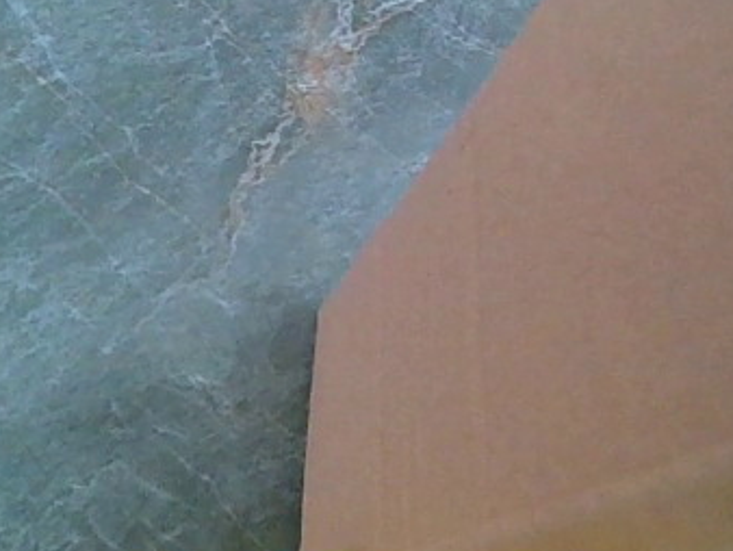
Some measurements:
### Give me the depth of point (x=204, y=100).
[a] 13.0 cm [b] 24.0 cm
[a]

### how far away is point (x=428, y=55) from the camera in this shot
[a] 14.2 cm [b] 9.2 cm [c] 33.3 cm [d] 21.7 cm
[a]

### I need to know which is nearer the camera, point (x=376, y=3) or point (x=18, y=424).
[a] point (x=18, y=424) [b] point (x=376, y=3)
[a]

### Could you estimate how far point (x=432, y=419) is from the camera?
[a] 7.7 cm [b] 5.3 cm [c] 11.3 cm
[a]

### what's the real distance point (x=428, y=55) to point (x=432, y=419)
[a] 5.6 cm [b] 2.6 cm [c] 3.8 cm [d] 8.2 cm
[d]

